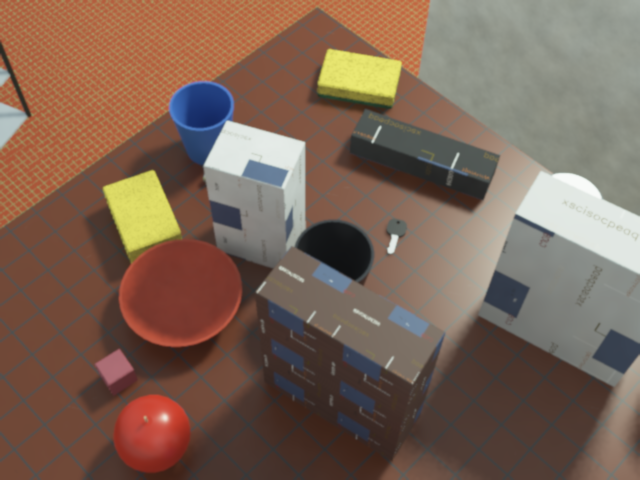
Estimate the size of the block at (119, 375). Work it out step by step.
Physical size ≈ 3.8 cm
Endpoints: (107, 357), (126, 387)
Size in the image = √((126 - 107)² + (387 - 357)²) = 36 px
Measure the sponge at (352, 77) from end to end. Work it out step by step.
Physical size ≈ 9.9 cm
Endpoints: (321, 72), (396, 85)
Size in the image = √((396 - 321)² + (85 - 72)²) = 76 px
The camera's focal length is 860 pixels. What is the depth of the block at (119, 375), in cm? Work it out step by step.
Distance from the camera = focal length × physical size / size in the image = 860 × 3.8 / 36 = 90.8 cm
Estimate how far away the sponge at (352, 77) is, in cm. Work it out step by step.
Distance from the camera = focal length × physical size / size in the image = 860 × 9.9 / 76 = 112.0 cm
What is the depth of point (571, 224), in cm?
79.2
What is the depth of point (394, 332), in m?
0.736
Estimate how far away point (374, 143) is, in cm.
105.5
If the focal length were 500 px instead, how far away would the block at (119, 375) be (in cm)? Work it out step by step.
Distance from the camera = focal length × physical size / size in the image = 500 × 3.8 / 36 = 52.8 cm
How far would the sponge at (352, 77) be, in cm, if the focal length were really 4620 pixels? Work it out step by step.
Distance from the camera = focal length × physical size / size in the image = 4620 × 9.9 / 76 = 601.8 cm
